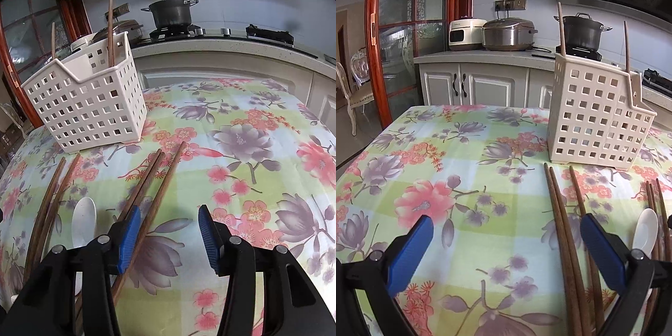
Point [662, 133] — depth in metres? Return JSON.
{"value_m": 0.395}
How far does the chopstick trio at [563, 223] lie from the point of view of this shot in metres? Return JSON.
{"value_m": 0.183}
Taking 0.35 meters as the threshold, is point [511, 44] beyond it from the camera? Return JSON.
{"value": true}
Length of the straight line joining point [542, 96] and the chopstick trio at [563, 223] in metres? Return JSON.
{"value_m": 0.635}
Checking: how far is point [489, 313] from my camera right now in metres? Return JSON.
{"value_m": 0.114}
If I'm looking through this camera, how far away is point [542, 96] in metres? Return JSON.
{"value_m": 0.704}
